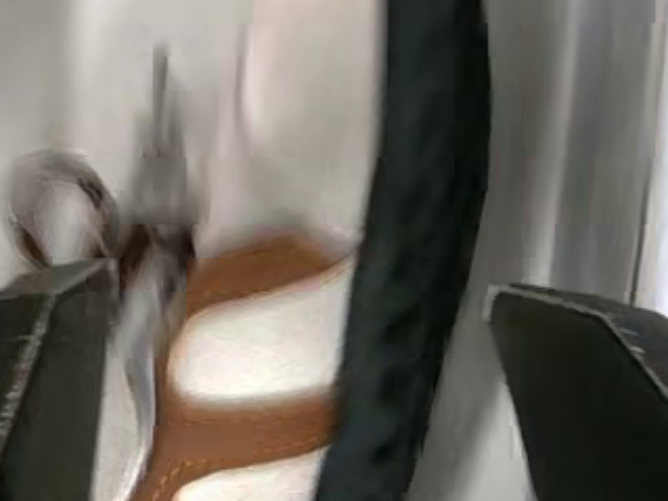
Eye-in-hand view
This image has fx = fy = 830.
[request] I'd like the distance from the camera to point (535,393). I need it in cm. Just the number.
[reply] 9.5
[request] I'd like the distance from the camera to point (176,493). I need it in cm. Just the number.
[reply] 14.9
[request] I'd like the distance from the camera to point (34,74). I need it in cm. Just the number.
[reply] 19.6
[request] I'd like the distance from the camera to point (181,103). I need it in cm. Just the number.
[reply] 18.8
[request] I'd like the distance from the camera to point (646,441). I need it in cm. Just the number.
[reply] 7.4
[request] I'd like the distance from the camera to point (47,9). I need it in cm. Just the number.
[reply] 19.5
